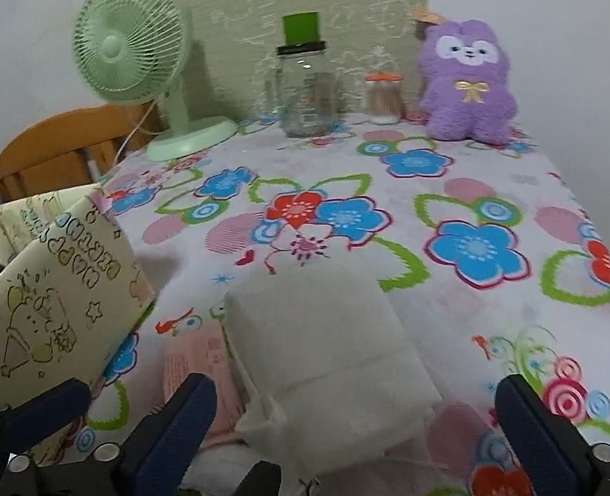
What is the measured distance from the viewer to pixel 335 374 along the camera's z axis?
0.122 meters

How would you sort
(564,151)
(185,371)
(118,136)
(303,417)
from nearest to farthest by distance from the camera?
(303,417) < (185,371) < (564,151) < (118,136)

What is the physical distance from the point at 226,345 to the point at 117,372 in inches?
3.18

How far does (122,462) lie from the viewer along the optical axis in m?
0.066

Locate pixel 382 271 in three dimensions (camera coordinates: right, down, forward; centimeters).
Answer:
(5.3, 1.6, 24.0)

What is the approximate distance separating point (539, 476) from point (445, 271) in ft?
0.577

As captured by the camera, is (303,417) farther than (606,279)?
No

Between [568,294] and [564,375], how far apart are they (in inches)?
2.79

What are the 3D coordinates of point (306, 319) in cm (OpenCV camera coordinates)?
(0.0, 2.9, 14.3)

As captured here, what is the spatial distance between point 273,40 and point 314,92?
0.197m

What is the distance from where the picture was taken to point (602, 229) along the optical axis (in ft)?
1.842

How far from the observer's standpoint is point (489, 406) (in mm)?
143

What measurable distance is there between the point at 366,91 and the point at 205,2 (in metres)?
0.375

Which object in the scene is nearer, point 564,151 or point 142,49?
point 142,49

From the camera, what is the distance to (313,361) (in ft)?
0.417

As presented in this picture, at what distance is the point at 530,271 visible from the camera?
0.704ft

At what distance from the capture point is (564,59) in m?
0.422

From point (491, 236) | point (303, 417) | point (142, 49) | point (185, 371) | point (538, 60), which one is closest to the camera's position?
point (303, 417)

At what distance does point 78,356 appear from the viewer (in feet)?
0.583

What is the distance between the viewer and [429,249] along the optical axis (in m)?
0.252

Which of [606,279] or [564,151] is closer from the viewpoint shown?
[606,279]

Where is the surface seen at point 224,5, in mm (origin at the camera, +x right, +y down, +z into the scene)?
(-167, -456, 544)

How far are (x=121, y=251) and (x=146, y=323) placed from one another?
0.178 feet
